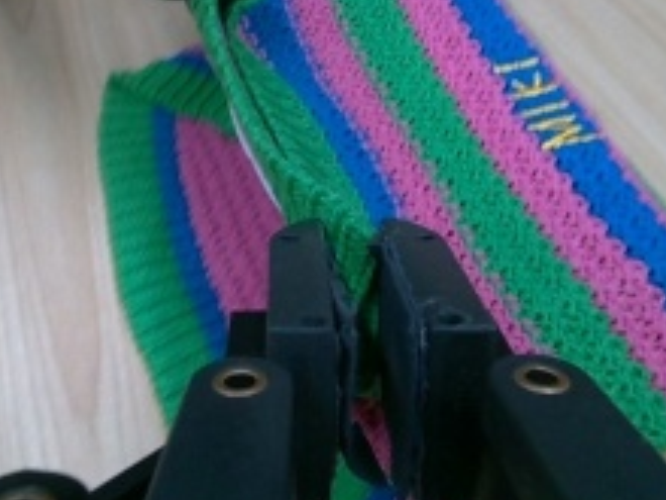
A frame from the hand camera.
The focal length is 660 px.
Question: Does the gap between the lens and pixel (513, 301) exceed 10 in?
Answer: Nope.

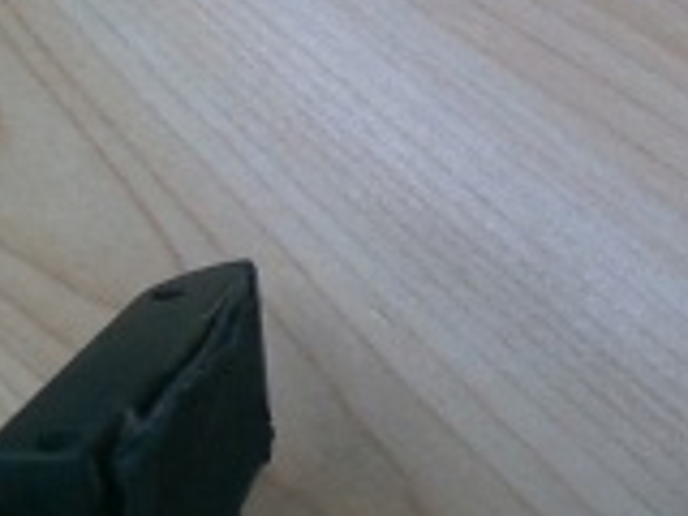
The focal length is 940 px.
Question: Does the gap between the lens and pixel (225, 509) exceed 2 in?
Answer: Yep.

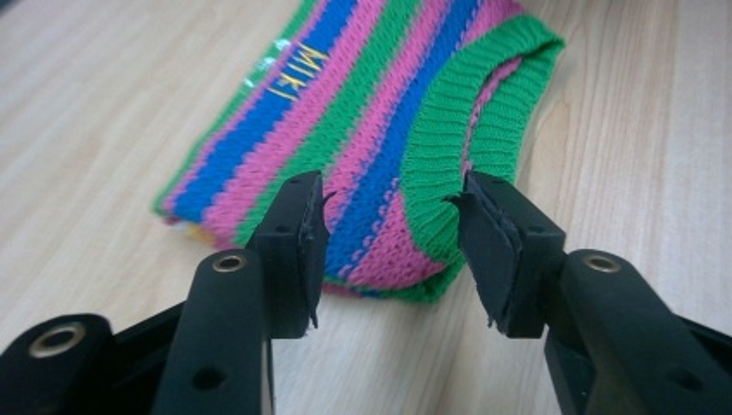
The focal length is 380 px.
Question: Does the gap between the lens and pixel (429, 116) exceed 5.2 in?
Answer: Yep.

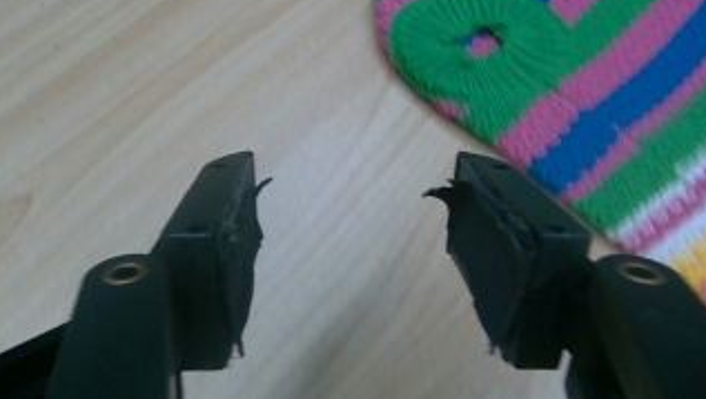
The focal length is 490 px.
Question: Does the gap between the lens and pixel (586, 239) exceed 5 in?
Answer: Nope.

